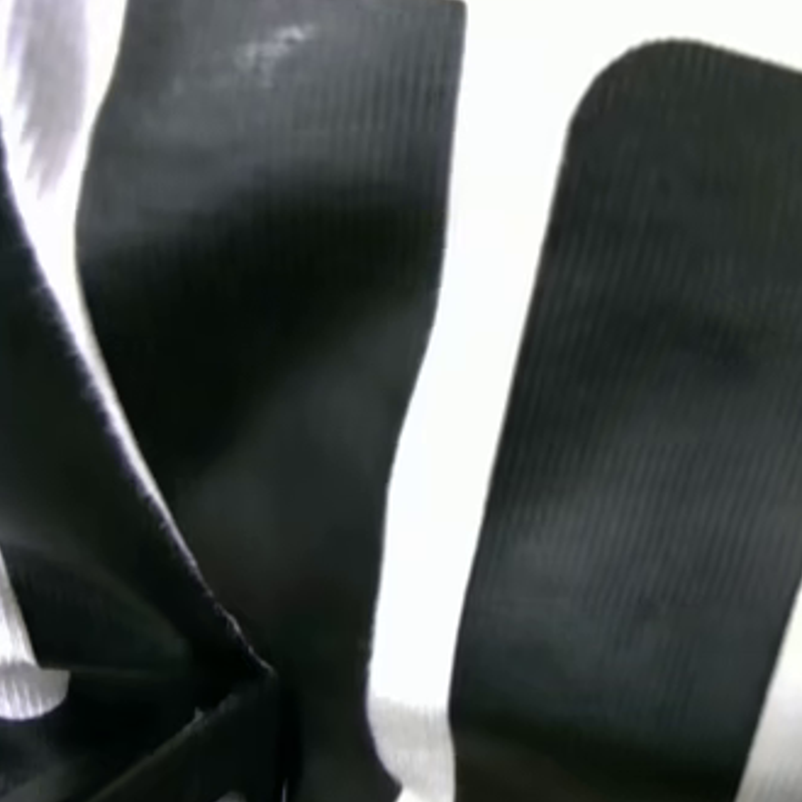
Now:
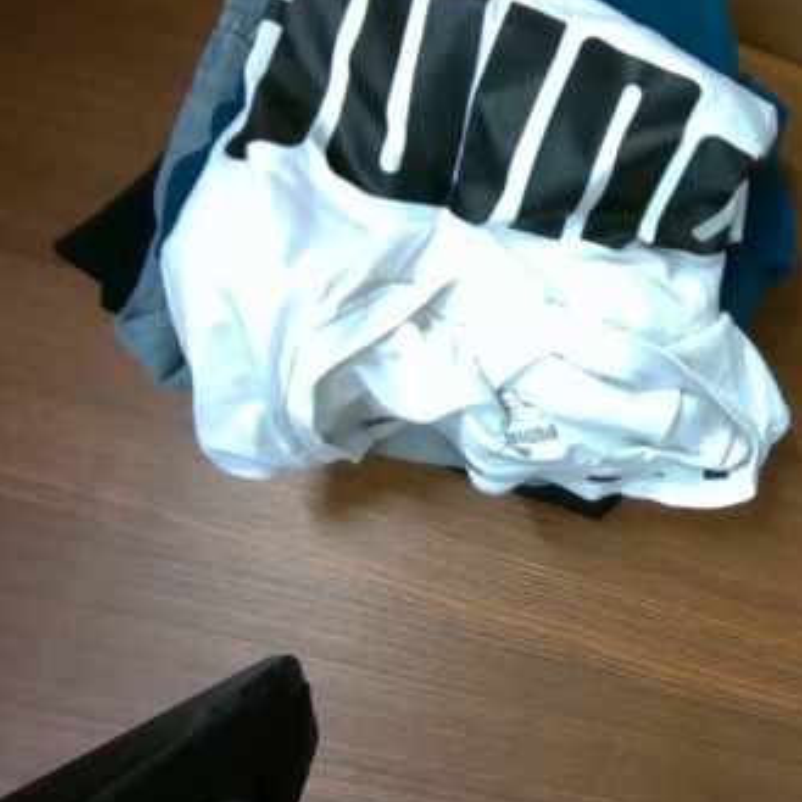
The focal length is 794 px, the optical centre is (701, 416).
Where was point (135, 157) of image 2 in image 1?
out of view
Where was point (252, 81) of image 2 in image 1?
out of view
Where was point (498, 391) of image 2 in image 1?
out of view
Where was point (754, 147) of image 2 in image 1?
out of view
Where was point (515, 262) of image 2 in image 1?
out of view
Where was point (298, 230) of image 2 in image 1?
out of view
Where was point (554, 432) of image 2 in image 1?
out of view
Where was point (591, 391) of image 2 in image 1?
out of view
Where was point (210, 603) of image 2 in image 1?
out of view
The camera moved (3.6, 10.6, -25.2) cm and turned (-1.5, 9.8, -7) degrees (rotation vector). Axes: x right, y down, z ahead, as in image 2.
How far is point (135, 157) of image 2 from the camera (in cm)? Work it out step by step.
Same point in image 1: out of view, so can't triangulate
Depth by eye ≈ 40.6 cm
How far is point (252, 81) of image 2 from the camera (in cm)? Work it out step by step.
Same point in image 1: out of view, so can't triangulate
Depth by eye ≈ 29.1 cm
